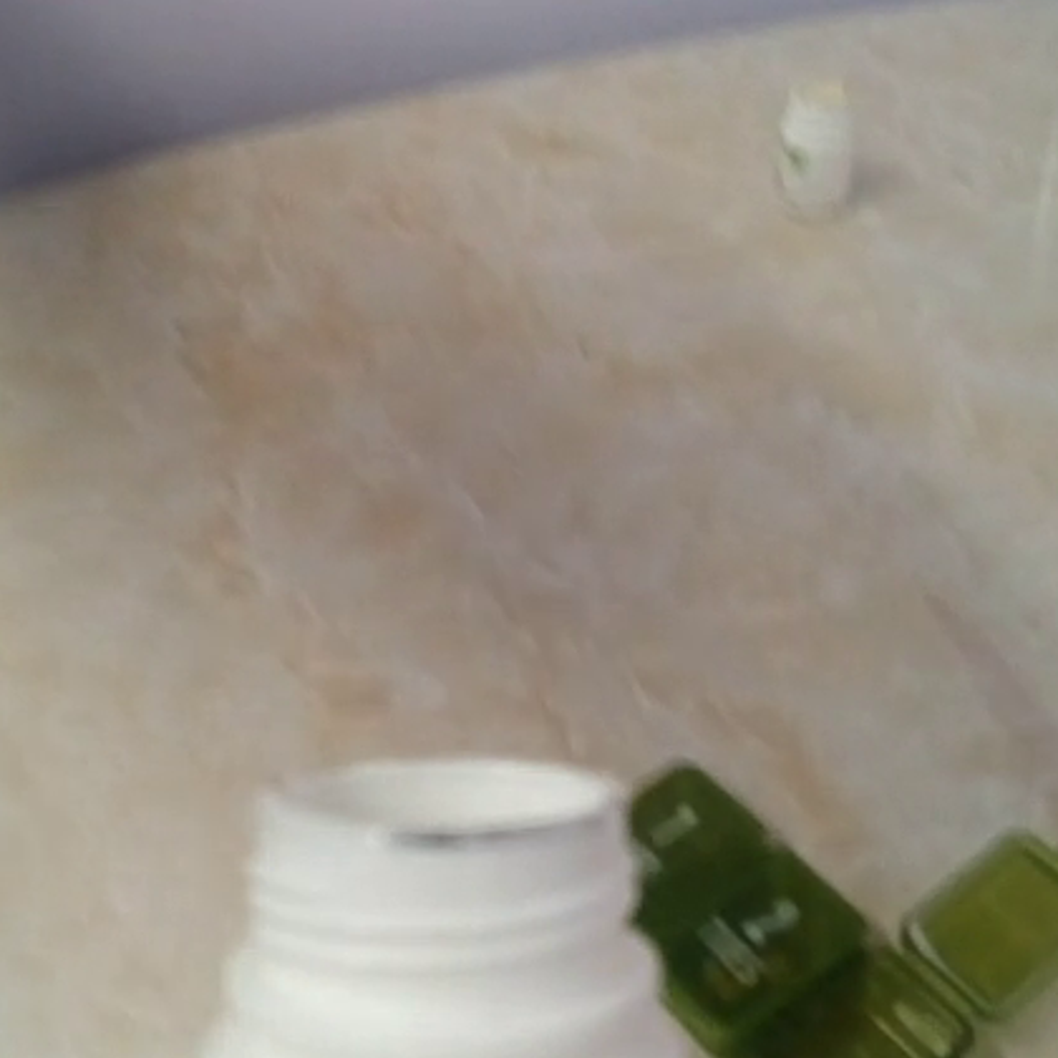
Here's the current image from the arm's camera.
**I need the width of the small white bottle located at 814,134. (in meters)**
0.029

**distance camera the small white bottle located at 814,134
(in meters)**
0.470

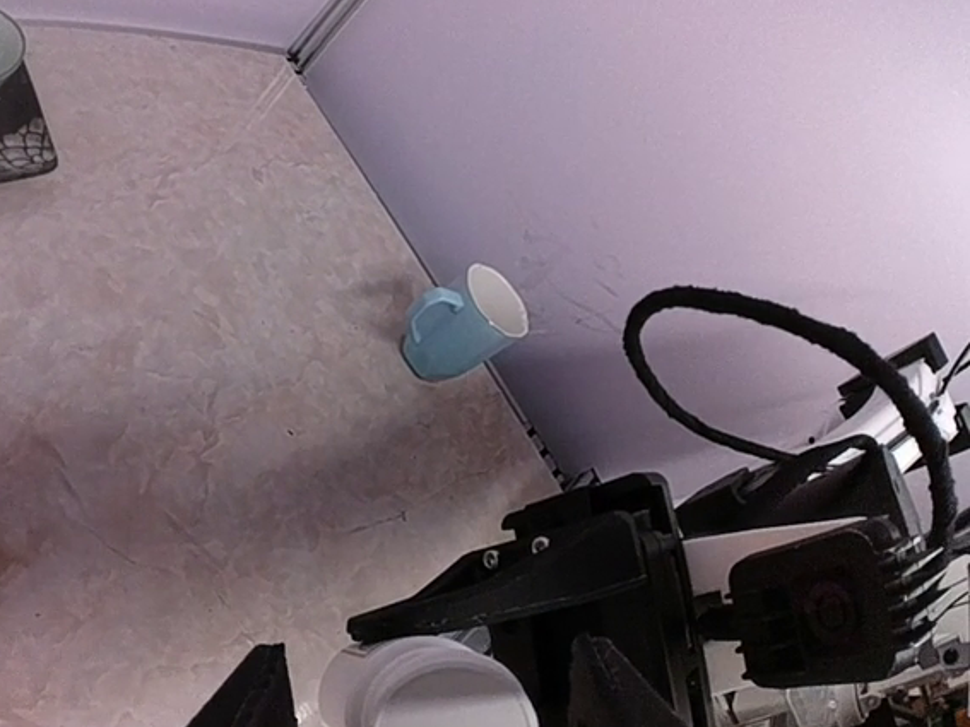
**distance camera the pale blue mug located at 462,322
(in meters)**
0.545

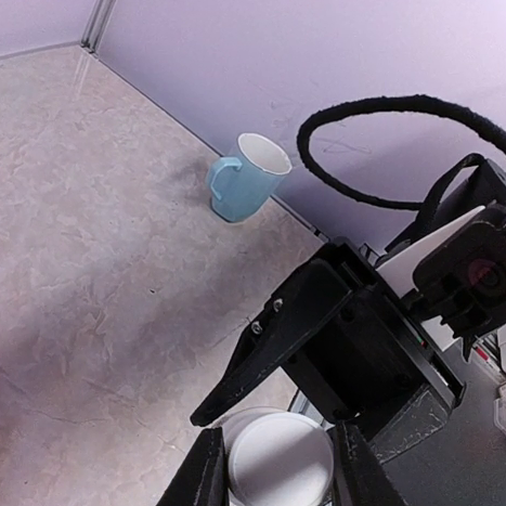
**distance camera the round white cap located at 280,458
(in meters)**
0.083

